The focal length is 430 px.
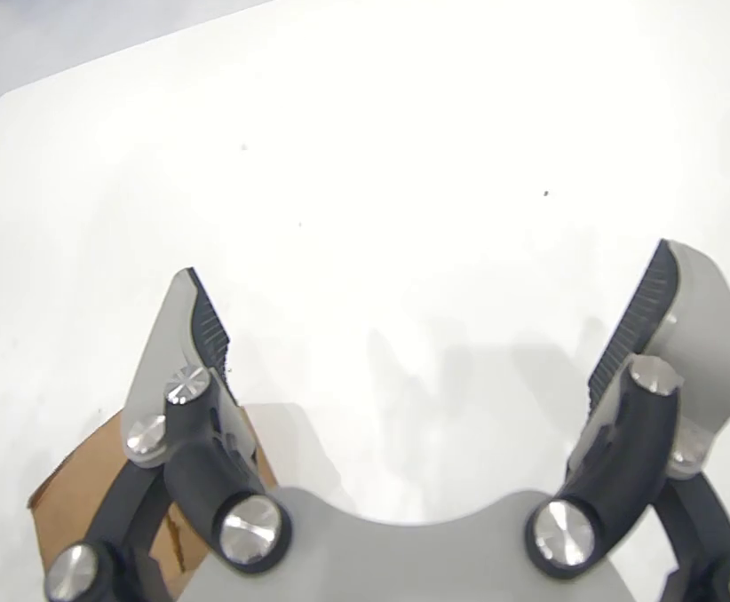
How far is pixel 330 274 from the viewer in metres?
0.291

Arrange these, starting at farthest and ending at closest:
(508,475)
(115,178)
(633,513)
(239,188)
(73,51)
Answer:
(73,51) → (115,178) → (239,188) → (508,475) → (633,513)

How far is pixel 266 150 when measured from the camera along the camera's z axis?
34.9 centimetres

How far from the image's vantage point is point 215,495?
0.069 metres

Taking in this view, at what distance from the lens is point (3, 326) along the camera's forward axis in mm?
426

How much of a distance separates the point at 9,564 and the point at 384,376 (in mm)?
329

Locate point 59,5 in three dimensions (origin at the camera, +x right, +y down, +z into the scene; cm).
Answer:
(-179.5, -171.2, 233.2)

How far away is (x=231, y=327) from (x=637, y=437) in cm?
27.9

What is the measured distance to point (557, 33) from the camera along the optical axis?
0.266m

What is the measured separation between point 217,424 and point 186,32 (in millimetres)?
516

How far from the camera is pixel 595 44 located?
0.828ft

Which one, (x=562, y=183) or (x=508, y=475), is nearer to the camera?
(x=508, y=475)

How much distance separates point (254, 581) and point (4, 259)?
55.1 cm

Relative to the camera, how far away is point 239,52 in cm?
40.2

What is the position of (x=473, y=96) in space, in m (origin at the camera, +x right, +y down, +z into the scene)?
(0.080, -0.144, 0.281)

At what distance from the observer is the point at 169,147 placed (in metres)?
0.404

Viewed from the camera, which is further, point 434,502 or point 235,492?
point 434,502
